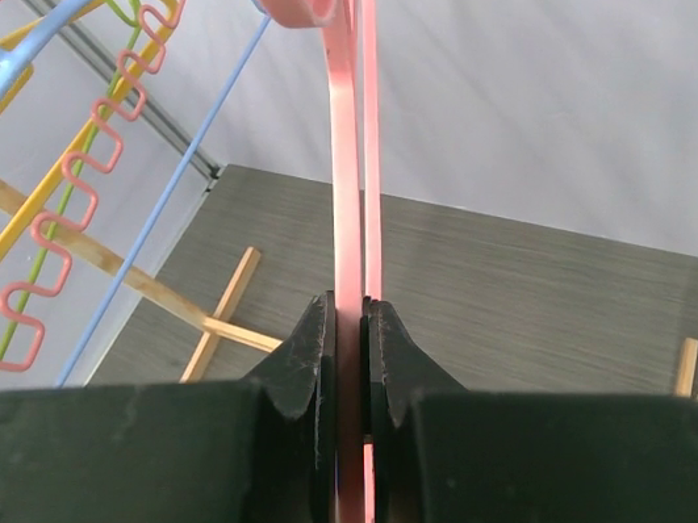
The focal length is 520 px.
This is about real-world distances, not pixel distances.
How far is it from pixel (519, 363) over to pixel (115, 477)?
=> 600 millimetres
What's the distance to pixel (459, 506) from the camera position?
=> 33 millimetres
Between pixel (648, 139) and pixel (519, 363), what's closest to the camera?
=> Pixel (648, 139)
